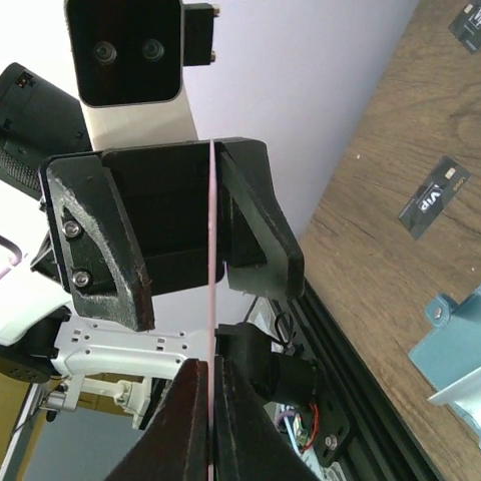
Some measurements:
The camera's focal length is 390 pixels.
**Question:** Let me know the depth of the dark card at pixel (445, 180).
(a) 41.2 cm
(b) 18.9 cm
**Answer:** a

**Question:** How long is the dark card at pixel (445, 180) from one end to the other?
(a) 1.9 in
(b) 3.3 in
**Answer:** b

